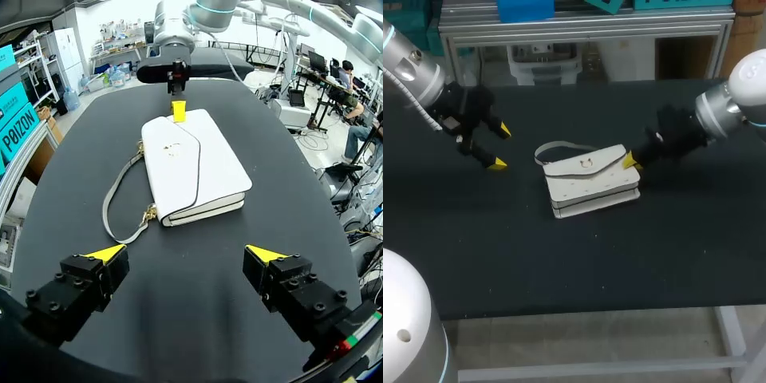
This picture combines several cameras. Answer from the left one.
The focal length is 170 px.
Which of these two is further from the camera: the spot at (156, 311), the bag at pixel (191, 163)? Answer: The bag at pixel (191, 163), it's more distant.
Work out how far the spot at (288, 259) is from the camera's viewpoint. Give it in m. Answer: Looks like 0.076 m.
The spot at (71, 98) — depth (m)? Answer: Roughly 2.261 m.
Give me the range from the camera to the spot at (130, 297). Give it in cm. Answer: Maybe 18.9 cm.
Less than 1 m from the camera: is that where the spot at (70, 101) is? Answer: Nope
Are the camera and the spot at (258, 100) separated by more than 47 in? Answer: Nope
